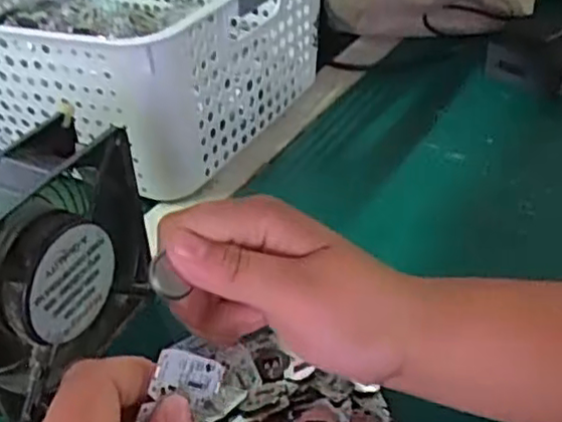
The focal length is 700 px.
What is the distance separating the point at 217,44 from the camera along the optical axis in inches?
18.75

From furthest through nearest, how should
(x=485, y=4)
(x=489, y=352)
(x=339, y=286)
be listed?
(x=485, y=4) > (x=489, y=352) > (x=339, y=286)

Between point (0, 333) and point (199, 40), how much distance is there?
22.0 cm

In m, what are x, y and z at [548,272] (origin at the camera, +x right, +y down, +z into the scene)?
(0.191, 0.044, 0.500)

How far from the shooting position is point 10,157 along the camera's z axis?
0.33 meters

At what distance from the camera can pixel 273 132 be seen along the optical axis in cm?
57.2

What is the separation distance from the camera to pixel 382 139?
1.893ft

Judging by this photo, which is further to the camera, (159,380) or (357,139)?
(357,139)

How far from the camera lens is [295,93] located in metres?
0.60

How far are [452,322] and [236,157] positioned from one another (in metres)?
0.28

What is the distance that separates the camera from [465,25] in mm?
705

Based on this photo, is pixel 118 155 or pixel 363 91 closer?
pixel 118 155

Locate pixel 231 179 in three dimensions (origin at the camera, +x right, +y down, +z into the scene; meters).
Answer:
(-0.037, -0.024, 0.525)

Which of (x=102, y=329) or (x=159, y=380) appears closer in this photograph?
(x=159, y=380)

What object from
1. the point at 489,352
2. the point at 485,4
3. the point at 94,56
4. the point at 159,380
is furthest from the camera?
the point at 485,4

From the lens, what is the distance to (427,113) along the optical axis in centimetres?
59.3

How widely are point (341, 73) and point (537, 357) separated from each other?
41.1 centimetres

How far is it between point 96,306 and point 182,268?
125 millimetres

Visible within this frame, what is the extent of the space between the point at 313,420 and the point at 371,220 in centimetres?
22.6

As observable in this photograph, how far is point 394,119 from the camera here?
1.940 ft

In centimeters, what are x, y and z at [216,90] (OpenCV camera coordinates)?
(-4.5, -8.3, 48.8)

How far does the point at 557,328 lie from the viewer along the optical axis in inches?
11.60

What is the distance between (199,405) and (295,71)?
403 millimetres
